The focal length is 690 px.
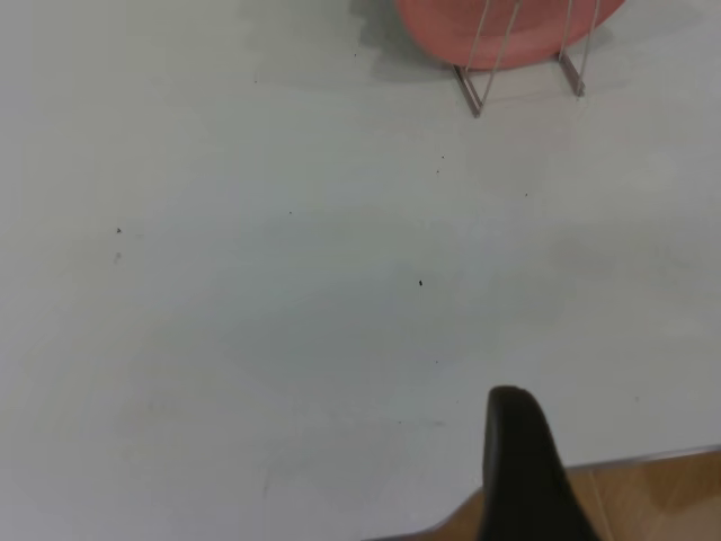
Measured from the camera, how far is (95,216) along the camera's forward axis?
1.629ft

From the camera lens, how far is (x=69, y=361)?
0.448m

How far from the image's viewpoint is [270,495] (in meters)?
0.409

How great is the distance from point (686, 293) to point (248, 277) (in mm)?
294

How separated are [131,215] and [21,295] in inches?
3.52

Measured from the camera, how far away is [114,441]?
0.424 meters

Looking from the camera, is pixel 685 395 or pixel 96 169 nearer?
pixel 685 395

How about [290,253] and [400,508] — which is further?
[290,253]

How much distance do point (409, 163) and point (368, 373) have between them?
16.7 centimetres

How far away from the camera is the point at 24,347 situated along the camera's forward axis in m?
0.452

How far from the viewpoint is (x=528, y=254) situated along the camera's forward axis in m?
0.479

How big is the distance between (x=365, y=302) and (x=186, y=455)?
148 mm

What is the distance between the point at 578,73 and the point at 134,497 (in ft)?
1.462

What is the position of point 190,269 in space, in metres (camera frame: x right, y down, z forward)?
(-0.122, -0.006, 0.476)

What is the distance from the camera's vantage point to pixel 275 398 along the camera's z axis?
434mm

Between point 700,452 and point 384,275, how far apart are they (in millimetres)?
222

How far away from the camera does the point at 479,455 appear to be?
0.417 metres

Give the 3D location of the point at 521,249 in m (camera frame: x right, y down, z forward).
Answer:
(0.106, -0.020, 0.481)

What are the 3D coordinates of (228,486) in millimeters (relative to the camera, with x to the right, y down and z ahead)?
(-83, 123, 411)

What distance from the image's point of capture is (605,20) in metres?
0.537
